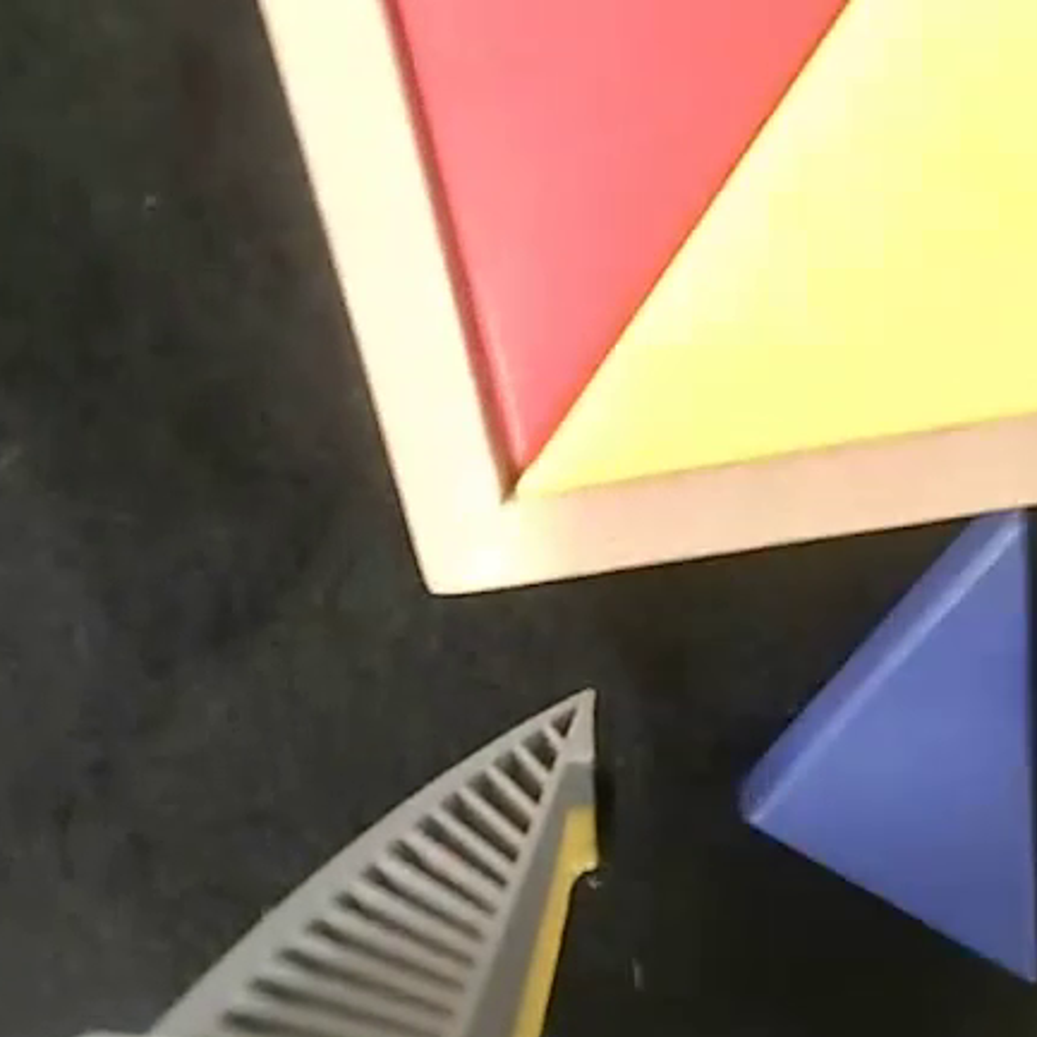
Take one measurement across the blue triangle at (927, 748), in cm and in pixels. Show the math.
True size ~ 3.2 cm
Edge pixels: (766, 752), (1034, 746)
Size in the image = sqrt((1034 - 766)**2 + (752 - 746)**2) = 268 px
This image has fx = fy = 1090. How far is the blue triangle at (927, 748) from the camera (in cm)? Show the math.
Distance from the camera = focal length * true size / size in the image = 1090 * 3.2 / 268 = 13.0 cm
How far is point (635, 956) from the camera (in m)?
0.15
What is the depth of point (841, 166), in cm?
10.4
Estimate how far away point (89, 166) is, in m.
0.11
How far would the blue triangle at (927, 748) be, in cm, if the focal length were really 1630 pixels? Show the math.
Distance from the camera = focal length * true size / size in the image = 1630 * 3.2 / 268 = 19.5 cm
